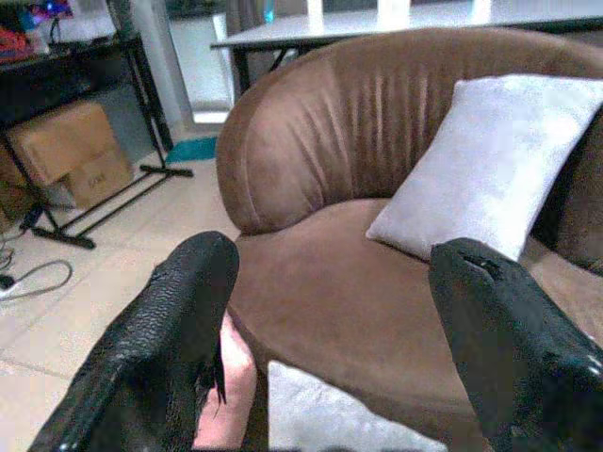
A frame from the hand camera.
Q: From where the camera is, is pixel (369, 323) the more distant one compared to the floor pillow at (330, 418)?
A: Yes.
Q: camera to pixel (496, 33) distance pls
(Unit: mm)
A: 856
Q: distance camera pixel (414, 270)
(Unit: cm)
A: 69.3
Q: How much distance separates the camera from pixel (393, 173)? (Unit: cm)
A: 92.9
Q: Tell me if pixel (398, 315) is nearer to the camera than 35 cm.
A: No.
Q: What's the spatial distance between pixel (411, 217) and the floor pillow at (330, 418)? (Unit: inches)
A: 14.2
